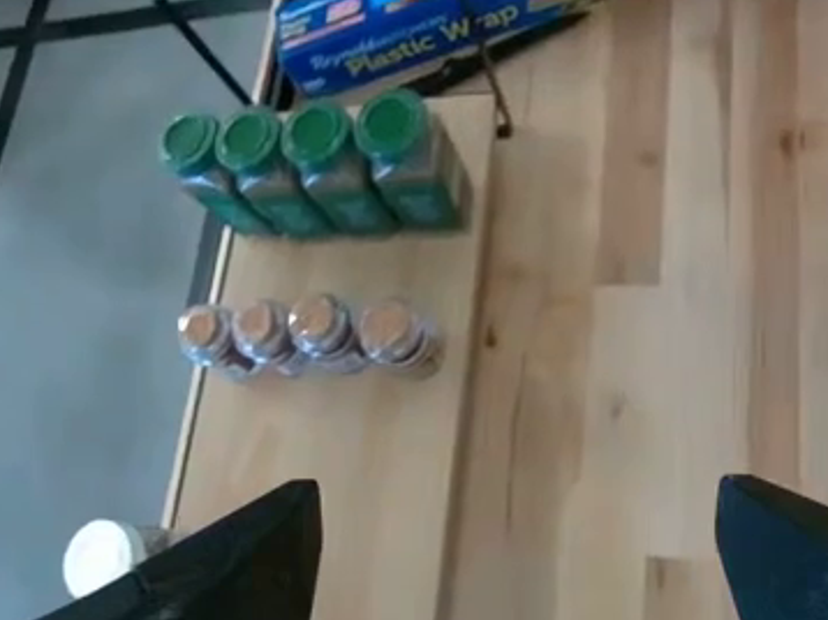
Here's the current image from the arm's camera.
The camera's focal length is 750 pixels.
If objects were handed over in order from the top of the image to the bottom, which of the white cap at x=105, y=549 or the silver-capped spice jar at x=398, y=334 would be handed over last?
the white cap
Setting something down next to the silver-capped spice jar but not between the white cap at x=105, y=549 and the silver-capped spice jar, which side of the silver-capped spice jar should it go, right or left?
right
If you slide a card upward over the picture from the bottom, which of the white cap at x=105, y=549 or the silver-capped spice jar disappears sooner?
the white cap
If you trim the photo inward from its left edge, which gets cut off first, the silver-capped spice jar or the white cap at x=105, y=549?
the white cap
